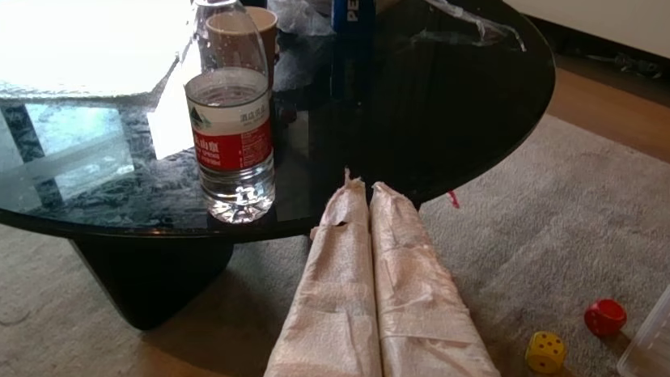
**Question:** Which one's nearer, pixel (555, 116) or the red die near (605, 318)? Answer in a sentence.
**Answer:** Between pixel (555, 116) and the red die near (605, 318), the one that comes first in depth is the red die near (605, 318).

**Question:** As seen in the photo, which lies farther from the camera: pixel (18, 257) or pixel (602, 141)? Answer in a sentence.
**Answer:** Between pixel (18, 257) and pixel (602, 141), the more distant from the lens is pixel (602, 141).

**Question:** depth of the yellow die near (544, 351)
I need it in mm. Answer in a sentence.
**Answer:** Looking through the camera, the yellow die near (544, 351) is about 847 mm away.

**Question:** Tell me the distance between the red die near (605, 318) and the yellow die near (544, 351). I need it in mm. Answer in a sentence.
**Answer:** As the crow flies, the red die near (605, 318) to the yellow die near (544, 351) is 148 mm.

**Question:** what's the gap in depth from pixel (322, 171) to pixel (639, 126)
I need it in mm. Answer in a sentence.
**Answer:** With pixel (322, 171) set to zero depth, pixel (639, 126) sits at 1002 mm.

**Question:** Give me the depth of pixel (646, 114). I need it in mm. Answer in a sentence.
**Answer:** The depth of pixel (646, 114) is 1611 mm.

